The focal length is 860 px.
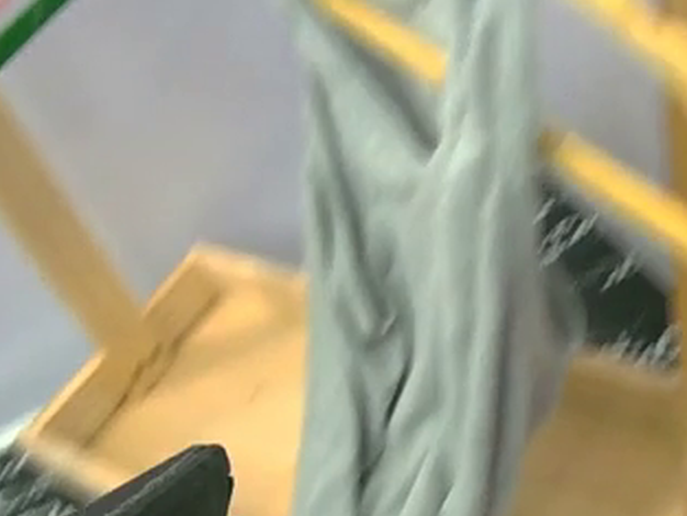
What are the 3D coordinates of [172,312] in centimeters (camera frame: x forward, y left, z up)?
(82.0, 15.4, -5.2)

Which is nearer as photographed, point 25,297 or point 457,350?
point 457,350

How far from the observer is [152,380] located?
0.794 metres

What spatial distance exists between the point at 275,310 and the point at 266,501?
19.9cm

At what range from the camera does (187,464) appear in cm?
13.4

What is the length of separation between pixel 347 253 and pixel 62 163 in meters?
0.379

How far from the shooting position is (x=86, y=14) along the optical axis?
73.1 centimetres

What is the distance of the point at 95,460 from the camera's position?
746 millimetres

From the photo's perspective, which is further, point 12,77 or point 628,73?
point 12,77

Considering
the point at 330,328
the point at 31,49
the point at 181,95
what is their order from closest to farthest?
the point at 330,328, the point at 31,49, the point at 181,95

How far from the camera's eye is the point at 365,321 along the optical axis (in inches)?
20.01

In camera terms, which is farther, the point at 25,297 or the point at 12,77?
the point at 25,297

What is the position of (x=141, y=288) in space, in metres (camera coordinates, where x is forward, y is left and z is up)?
(0.877, 0.193, -0.032)

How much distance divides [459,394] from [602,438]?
26.7 centimetres

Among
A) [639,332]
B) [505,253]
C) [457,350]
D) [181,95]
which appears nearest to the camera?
[505,253]

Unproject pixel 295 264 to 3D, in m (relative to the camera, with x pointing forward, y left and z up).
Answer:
(0.923, 0.048, -0.009)

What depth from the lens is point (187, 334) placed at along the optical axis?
831 mm

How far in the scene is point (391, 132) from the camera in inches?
16.03

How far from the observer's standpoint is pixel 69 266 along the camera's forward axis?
2.341ft

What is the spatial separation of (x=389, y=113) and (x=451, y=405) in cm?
13.6

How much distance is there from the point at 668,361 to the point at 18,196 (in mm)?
497

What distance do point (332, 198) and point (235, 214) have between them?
0.379 metres

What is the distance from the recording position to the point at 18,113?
0.755 m
